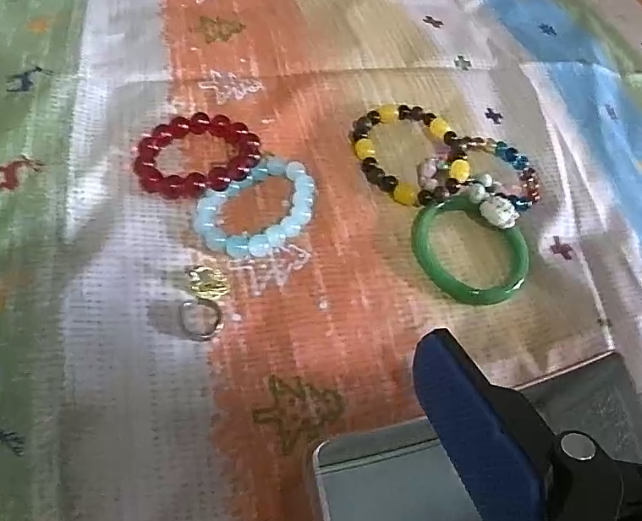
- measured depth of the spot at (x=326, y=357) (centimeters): 25
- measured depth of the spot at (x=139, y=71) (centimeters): 33
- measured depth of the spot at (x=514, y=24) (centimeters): 45
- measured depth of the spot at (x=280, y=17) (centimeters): 39
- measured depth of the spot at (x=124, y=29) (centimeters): 35
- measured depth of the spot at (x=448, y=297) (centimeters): 28
